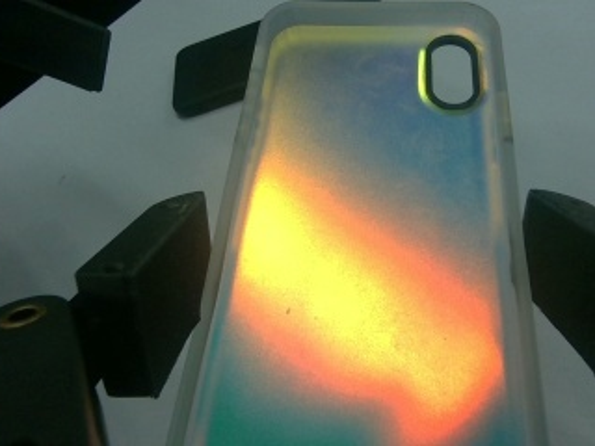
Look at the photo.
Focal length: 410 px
> Taking depth into account, what's the distance between point (240,158) and the case at (370,279)?
Approx. 4.1 cm
> Let me check the distance from point (129,54) to point (452,23).
Approx. 34.3 cm
> What's the z-distance of the case at (370,279) from the camera?
Approx. 8.0 cm
> Give the range difference of point (28,220) relative to point (240,158).
Approx. 19.9 cm
> Which is further into the scene, point (129,54) or point (482,196)?
Point (129,54)
